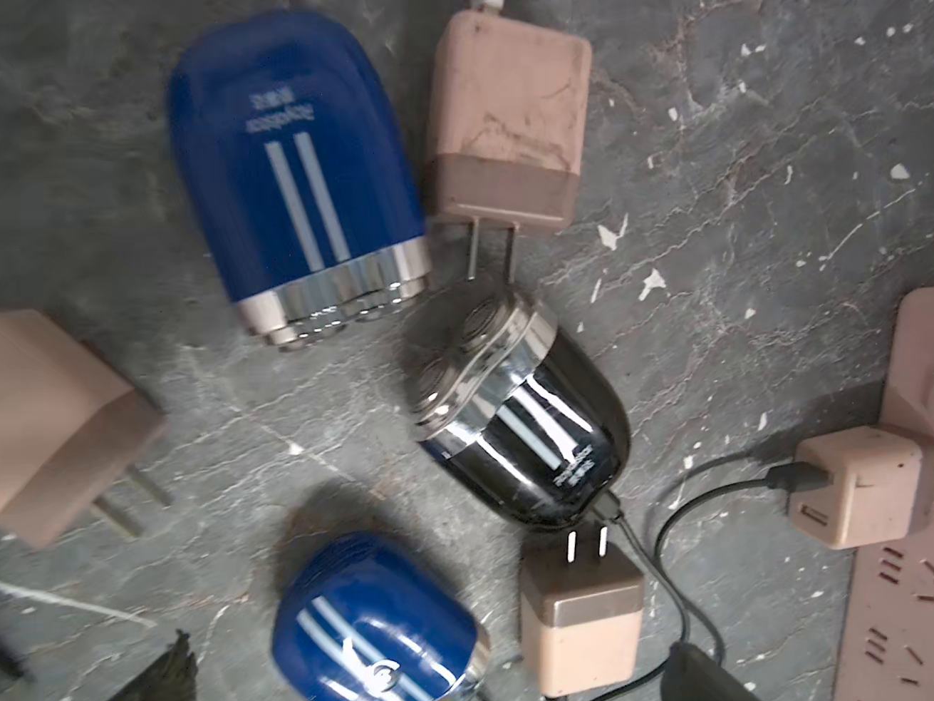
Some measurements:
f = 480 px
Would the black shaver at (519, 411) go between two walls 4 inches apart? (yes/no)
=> Yes.
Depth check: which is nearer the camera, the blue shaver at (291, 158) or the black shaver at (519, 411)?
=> The blue shaver.
